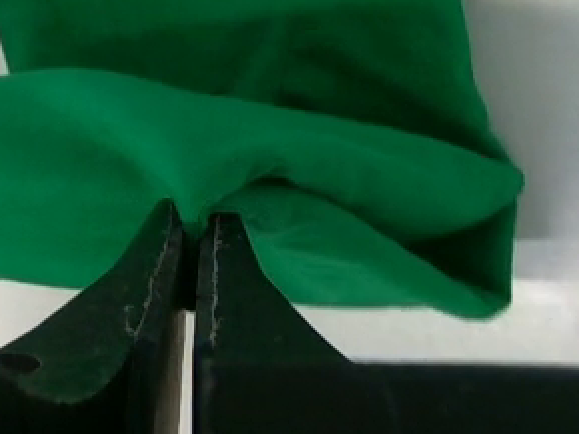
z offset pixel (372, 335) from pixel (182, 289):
201 millimeters
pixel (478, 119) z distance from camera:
253 millimeters
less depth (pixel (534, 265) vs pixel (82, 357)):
pixel (82, 357)
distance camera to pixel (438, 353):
299 millimeters
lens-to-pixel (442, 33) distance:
247 millimeters
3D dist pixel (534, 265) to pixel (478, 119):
53 millimeters
